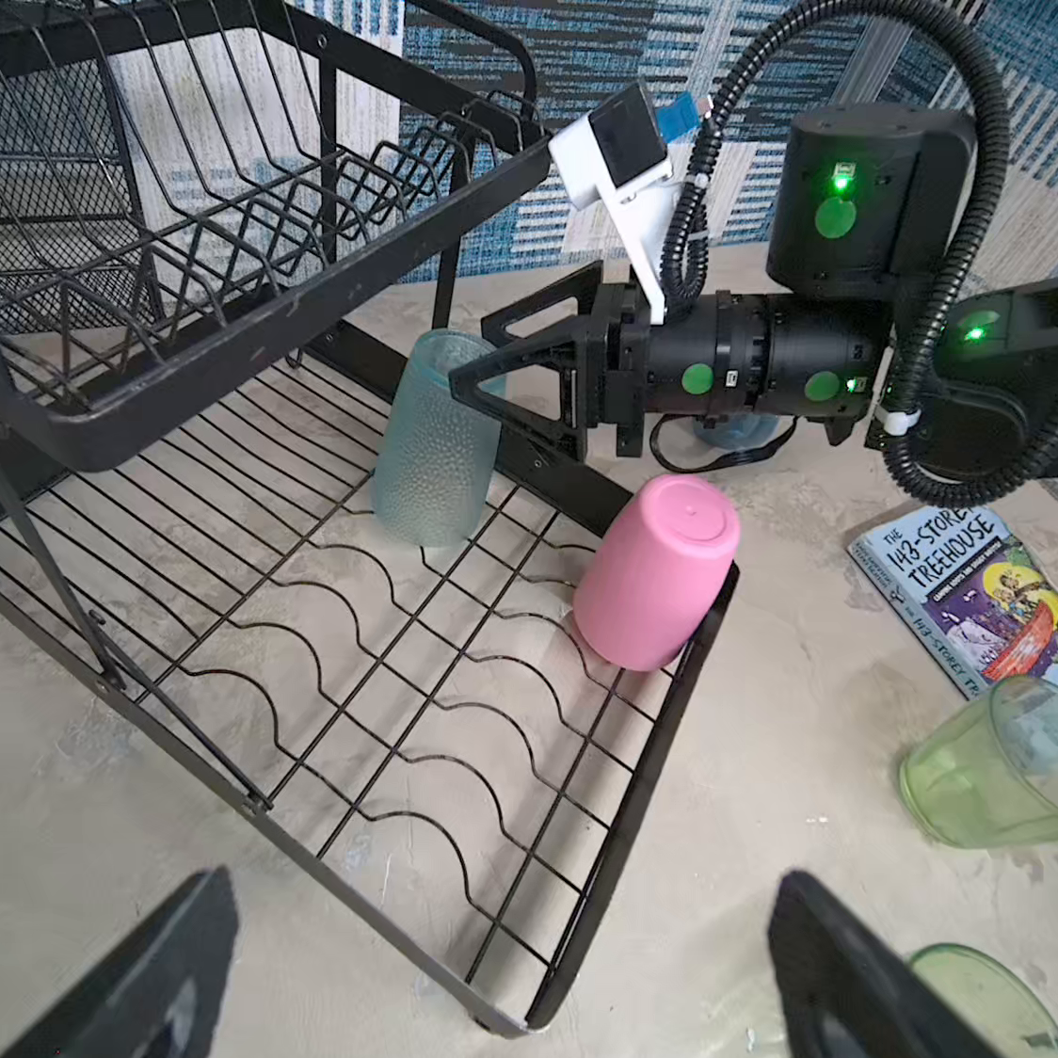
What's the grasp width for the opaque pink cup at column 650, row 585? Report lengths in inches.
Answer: 2.7in
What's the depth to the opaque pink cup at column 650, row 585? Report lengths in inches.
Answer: 13.9in
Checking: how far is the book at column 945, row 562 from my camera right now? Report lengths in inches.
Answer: 20.2in
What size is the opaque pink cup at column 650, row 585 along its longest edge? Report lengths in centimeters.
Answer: 11.7cm
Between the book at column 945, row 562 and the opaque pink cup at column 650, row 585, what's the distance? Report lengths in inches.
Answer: 12.7in
